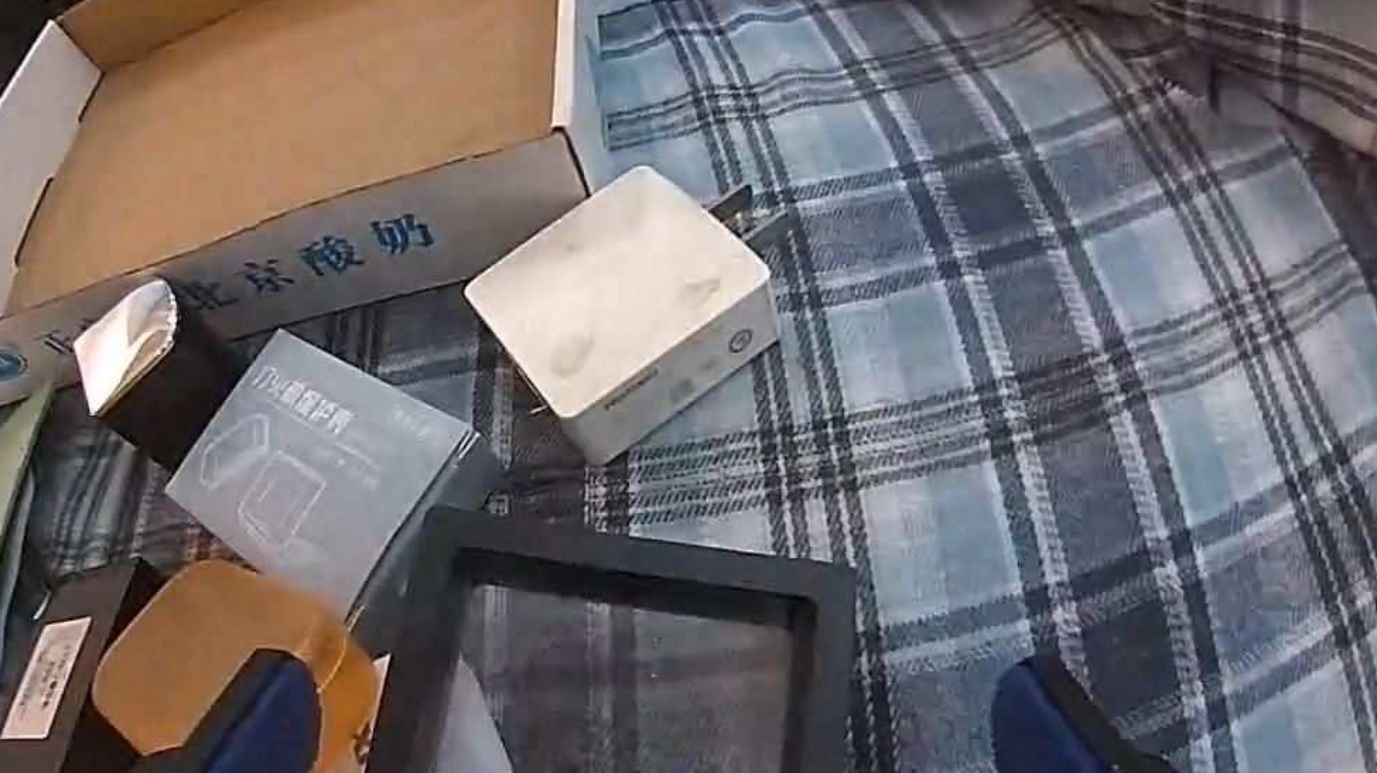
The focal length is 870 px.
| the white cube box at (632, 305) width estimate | 48 millimeters. |
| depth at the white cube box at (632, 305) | 162 millimeters. |
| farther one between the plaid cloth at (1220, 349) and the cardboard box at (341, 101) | The cardboard box. |
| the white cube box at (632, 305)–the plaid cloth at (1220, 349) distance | 120 millimeters. |
